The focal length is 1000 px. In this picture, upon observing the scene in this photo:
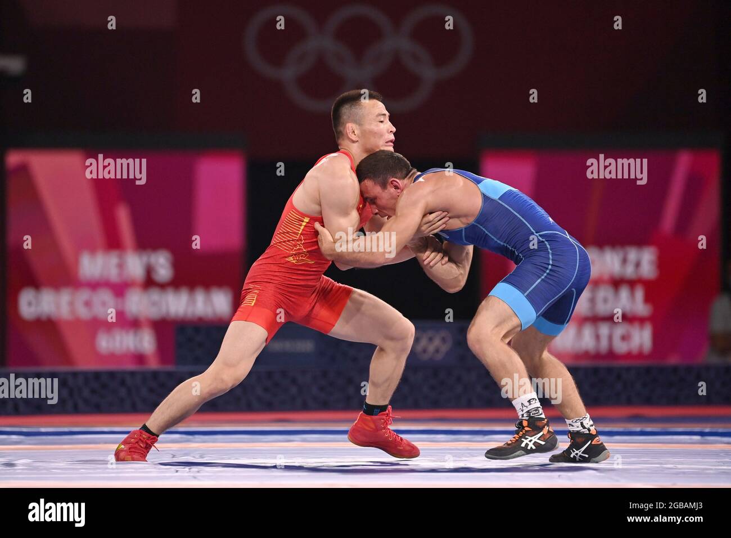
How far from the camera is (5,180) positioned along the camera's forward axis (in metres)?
8.54

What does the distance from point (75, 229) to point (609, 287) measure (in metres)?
4.47

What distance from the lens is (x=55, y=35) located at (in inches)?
353

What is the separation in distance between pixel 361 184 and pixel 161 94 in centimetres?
534

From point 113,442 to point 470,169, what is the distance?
4699 millimetres

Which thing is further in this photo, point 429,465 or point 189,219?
point 189,219

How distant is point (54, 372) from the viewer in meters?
6.87

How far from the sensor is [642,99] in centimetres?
923

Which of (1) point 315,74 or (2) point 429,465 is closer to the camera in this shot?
(2) point 429,465

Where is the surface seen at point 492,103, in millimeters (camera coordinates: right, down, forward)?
(1163, -1512, 9141)

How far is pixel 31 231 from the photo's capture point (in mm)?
8312

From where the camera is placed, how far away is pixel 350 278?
878 centimetres

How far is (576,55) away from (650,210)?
5.44ft

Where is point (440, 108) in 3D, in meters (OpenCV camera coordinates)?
(0.68, -1.47, 9.16)

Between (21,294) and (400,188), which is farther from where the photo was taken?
(21,294)

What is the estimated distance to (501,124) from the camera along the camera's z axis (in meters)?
9.17

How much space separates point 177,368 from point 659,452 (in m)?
3.49

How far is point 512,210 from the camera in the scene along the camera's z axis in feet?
13.6

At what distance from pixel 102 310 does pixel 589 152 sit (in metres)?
4.27

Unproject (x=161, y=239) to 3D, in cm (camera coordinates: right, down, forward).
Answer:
(-172, -25, 842)

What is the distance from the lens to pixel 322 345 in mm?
7277
